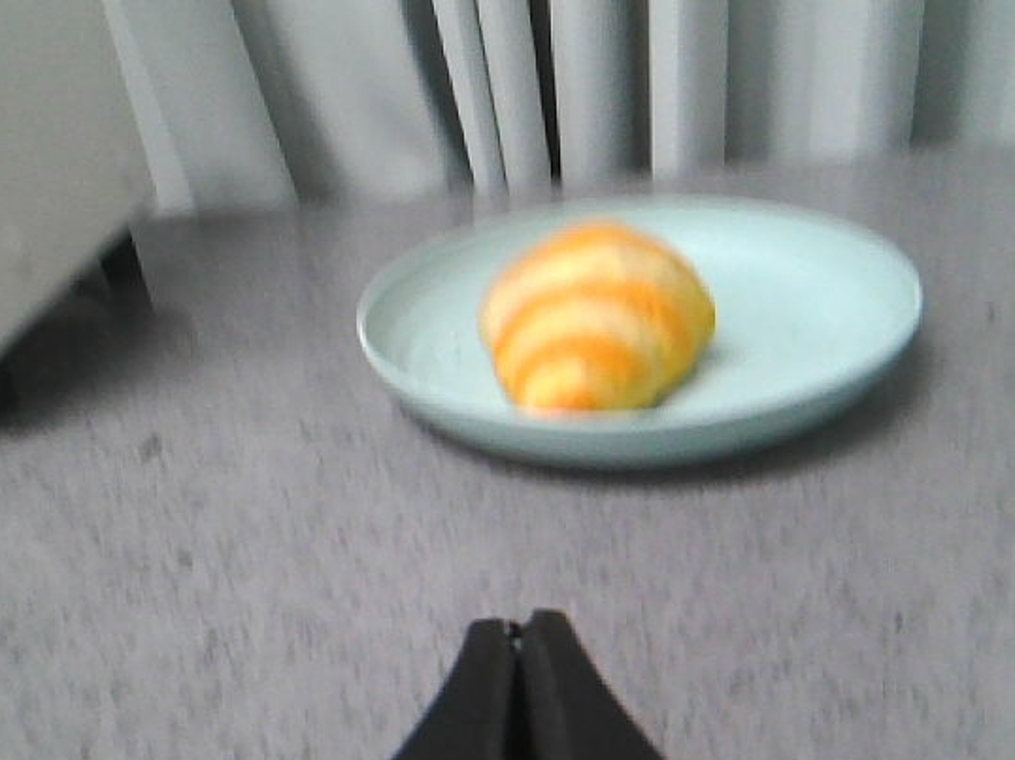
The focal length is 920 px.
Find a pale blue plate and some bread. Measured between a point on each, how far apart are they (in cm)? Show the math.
Pale blue plate: pixel (821, 283), depth ≈ 36.6 cm
Bread: pixel (599, 317), depth ≈ 29.2 cm
Gap across the image ≈ 9.6 cm
Depth gap = 36.6 - 29.2 = 7.4 cm
Total distance = sqrt(gap across the image^2 + depth gap^2) = sqrt(9.6^2 + 7.4^2) = 12.1 cm
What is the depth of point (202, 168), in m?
0.571
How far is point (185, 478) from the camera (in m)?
0.306
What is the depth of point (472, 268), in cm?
40.4
